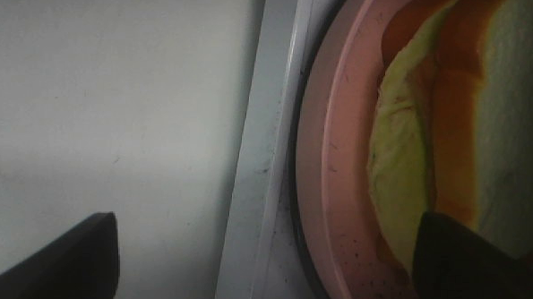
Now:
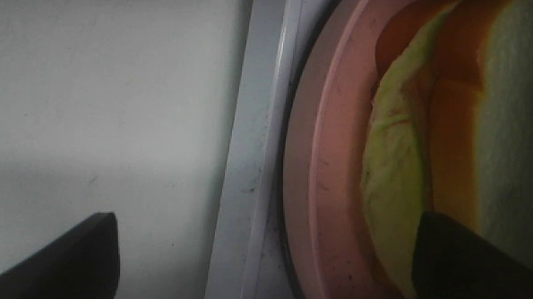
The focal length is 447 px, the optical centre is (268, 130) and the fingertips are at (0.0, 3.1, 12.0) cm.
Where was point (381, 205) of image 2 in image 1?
[386, 186]
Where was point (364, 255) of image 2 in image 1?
[369, 234]
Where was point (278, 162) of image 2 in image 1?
[290, 145]
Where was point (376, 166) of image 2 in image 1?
[382, 150]
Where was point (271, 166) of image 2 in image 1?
[284, 149]
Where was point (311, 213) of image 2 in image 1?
[322, 196]
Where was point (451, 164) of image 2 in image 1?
[453, 147]
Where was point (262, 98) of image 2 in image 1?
[275, 85]
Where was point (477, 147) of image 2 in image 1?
[477, 131]
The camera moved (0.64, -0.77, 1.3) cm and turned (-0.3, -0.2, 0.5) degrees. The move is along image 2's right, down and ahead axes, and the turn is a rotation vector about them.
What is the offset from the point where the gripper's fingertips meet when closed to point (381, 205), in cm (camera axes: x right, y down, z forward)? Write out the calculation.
Same point in image 1: (386, 186)
Lens distortion: small
Corrected for the turn = (386, 186) rotated by (0.3, 0.2, -0.5) degrees = (388, 183)
Parallax in y = 183 - 205 = -22 px
Pixels from centre = 183 - 130 = 53 px
Depth = (focal length * move down - pixels from centre * move ahead) / parallax = (447 * (-0.77) - 53 * 1.3) / (-22) = (-344.19 - 68.9) / (-22) = -413.09 / (-22) = 18.8 cm
Right of the camera = (x - centre x) * depth / focal length = (381 - 268) * 18.8 / 447 = 4.8 cm
Down from the camera = (y - centre y) * depth / focal length = (205 - 130) * 18.8 / 447 = 3.2 cm
From the fingertips = (right, down, depth) - fingertips = (4.8, 3.2, 18.8) - (0.0, 3.1, 12.0) = (4.8, 0.1, 6.8) cm
Would the fingertips close on that exact spot? no
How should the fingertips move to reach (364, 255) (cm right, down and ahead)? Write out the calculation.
Same point in image 1: (369, 234)
Lens distortion: small
Corrected for the turn = (369, 234) rotated by (0.3, 0.2, -0.5) degrees = (371, 231)
Parallax in y = 231 - 255 = -24 px
Pixels from centre = 231 - 130 = 101 px
Depth = (focal length * move down - pixels from centre * move ahead) / parallax = (447 * (-0.77) - 101 * 1.3) / (-24) = (-344.19 - 131.3) / (-24) = -475.49 / (-24) = 19.8 cm
Right of the camera = (x - centre x) * depth / focal length = (364 - 268) * 19.8 / 447 = 4.3 cm
Down from the camera = (y - centre y) * depth / focal length = (255 - 130) * 19.8 / 447 = 5.5 cm
From the fingertips = (right, down, depth) - fingertips = (4.3, 5.5, 19.8) - (0.0, 3.1, 12.0) = (4.3, 2.4, 7.8) cm
Would the fingertips close on that exact spot? no
